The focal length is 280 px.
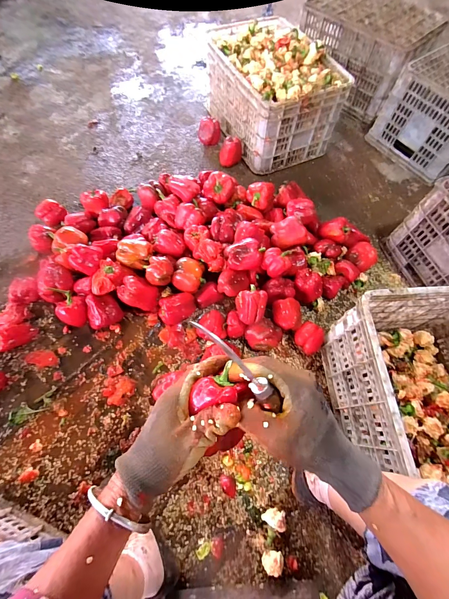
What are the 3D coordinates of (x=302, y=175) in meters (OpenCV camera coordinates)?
(0.311, -0.492, 1.129)

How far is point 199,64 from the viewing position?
1.42m

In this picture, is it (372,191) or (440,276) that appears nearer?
(440,276)

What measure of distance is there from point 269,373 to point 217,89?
48.28 inches

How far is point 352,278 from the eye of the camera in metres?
0.87

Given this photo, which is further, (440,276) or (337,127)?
(337,127)

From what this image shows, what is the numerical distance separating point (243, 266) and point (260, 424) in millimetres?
554

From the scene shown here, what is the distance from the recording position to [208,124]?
110.4cm

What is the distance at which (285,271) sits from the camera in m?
0.80

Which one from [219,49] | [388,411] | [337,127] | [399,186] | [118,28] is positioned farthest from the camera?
[118,28]

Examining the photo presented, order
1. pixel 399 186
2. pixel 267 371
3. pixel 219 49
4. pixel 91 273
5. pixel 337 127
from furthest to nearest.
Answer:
pixel 337 127
pixel 399 186
pixel 219 49
pixel 91 273
pixel 267 371

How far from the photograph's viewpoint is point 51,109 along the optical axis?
4.051 ft

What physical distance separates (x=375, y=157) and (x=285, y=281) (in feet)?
2.61

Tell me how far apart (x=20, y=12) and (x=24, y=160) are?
48.13 inches

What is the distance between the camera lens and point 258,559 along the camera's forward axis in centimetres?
61.4

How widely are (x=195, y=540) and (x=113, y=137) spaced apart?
4.534 ft

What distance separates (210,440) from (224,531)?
52.1 centimetres

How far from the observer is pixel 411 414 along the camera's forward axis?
0.68 m

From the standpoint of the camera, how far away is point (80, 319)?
0.77 meters

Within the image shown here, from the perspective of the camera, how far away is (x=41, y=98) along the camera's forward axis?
4.130 feet

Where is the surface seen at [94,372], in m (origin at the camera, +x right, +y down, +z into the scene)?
(-0.345, 0.192, 0.751)

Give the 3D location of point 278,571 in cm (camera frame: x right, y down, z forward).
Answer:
(11.0, 55.3, 57.6)

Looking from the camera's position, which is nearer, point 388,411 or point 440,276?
point 388,411
